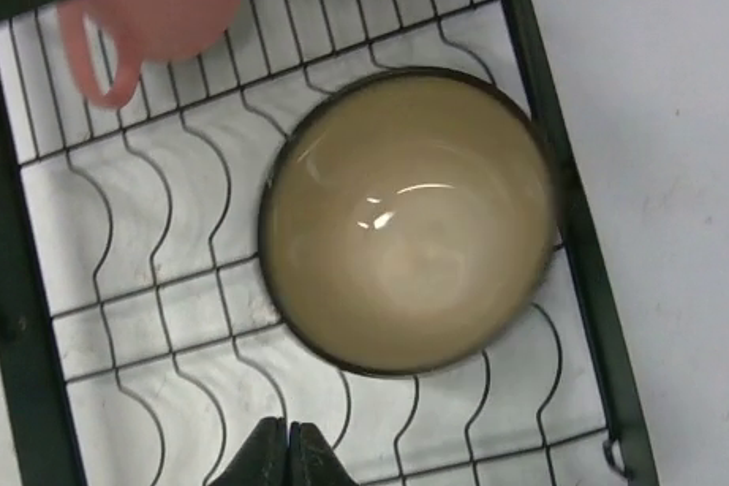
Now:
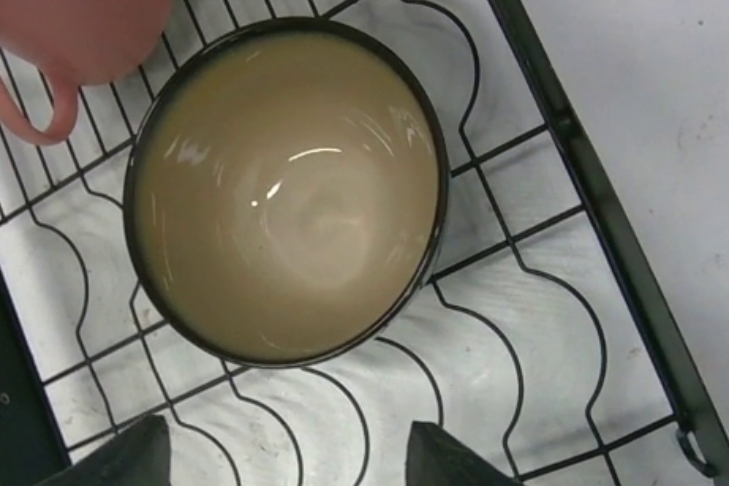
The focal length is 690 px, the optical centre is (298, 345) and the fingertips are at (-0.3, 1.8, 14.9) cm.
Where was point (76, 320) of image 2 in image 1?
[93, 264]
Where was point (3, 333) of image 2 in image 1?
[24, 263]
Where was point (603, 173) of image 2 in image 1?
[590, 221]
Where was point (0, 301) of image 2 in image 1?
[24, 233]
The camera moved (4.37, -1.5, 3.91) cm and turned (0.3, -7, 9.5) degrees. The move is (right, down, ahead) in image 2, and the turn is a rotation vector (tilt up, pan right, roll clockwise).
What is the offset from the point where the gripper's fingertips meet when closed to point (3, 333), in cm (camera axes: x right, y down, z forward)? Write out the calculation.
Match in image 1: (24, 263)
Lens distortion: small
With the camera's turn undone = (24, 263) rotated by (-0.3, 7, -9.5) degrees = (108, 308)
Parallax in x = 108 - 3 = 105 px
Pixels from centre = 108 - 298 = -190 px
Depth = (focal length · move right - pixels from centre · move ahead) / parallax = (690 · 4.37 - (-190) · 3.91) / 105 = (3015.3 - (-742.9)) / 105 = 3758.2 / 105 = 35.8 cm
Right of the camera = (x - centre x) · depth / focal length = (3 - 298) · 35.8 / 690 = -15.3 cm
Down from the camera = (y - centre y) · depth / focal length = (333 - 345) · 35.8 / 690 = -0.6 cm
From the fingertips = (right, down, depth) - fingertips = (-15.3, -0.6, 35.8) - (-0.3, 1.8, 14.9) = (-15.0, -2.4, 20.9) cm
Would closing now pinch that exact spot? no
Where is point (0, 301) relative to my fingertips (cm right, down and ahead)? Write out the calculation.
Match in image 1: (24, 233)
Lens distortion: small
With the camera's turn undone = (24, 233) rotated by (-0.3, 7, -9.5) degrees = (104, 279)
Parallax in x = 104 - 0 = 104 px
Pixels from centre = 104 - 298 = -194 px
Depth = (focal length · move right - pixels from centre · move ahead) / parallax = (690 · 4.37 - (-194) · 3.91) / 104 = (3015.3 - (-758.54)) / 104 = 3773.84 / 104 = 36.3 cm
Right of the camera = (x - centre x) · depth / focal length = (0 - 298) · 36.3 / 690 = -15.7 cm
Down from the camera = (y - centre y) · depth / focal length = (301 - 345) · 36.3 / 690 = -2.3 cm
From the fingertips = (right, down, depth) - fingertips = (-15.7, -2.3, 36.3) - (-0.3, 1.8, 14.9) = (-15.4, -4.1, 21.4) cm
Would closing now pinch that exact spot? no
